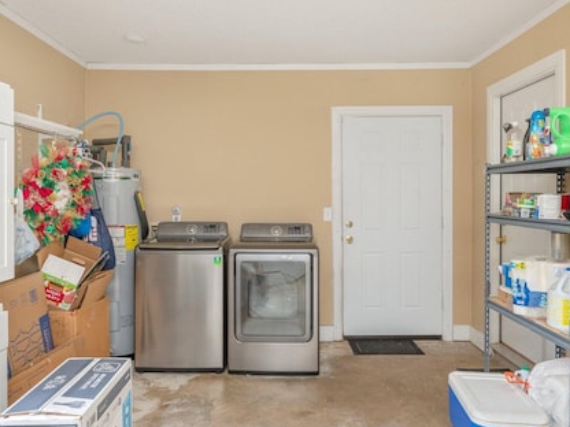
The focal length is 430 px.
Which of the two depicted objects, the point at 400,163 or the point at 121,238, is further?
the point at 400,163

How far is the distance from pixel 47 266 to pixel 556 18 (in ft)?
10.7

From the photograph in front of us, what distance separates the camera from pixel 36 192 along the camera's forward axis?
2426 millimetres

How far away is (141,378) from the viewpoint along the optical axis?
301 centimetres

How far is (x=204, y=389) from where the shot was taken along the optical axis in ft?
9.37

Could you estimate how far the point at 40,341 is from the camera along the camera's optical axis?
2.23 metres

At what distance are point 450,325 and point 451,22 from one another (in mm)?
2384

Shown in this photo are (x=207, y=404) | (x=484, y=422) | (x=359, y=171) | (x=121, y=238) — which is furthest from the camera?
(x=359, y=171)

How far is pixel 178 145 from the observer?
3620 mm

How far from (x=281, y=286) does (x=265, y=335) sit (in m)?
0.36

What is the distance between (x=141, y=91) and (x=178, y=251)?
58.3 inches

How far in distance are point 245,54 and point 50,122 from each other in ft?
4.89

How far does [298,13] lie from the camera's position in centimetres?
256

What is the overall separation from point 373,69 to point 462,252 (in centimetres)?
171

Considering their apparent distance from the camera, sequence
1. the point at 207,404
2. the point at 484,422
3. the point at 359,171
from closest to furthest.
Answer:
the point at 484,422, the point at 207,404, the point at 359,171

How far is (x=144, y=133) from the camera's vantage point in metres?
3.60

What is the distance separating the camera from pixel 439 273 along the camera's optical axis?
374cm

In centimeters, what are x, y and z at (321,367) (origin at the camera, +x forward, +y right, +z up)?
(321, 26, -112)

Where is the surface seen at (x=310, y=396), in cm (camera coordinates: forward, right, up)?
(278, 15, -114)

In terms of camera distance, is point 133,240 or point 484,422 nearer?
point 484,422

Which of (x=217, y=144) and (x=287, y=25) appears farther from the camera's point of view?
(x=217, y=144)

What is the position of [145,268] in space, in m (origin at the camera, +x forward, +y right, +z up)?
(3.05, -0.99, -0.39)

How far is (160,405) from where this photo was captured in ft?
8.61
